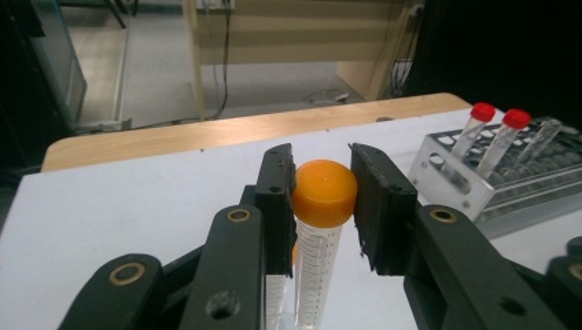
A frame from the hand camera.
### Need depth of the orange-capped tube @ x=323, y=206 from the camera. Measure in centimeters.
About 9.4 centimeters.

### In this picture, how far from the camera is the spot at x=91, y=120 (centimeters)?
About 160.0 centimeters.

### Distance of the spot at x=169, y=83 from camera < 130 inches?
Yes.

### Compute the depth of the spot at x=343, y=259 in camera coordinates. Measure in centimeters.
About 30.1 centimeters.

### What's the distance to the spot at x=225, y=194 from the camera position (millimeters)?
About 353 millimeters.

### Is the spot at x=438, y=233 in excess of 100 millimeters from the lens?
No.

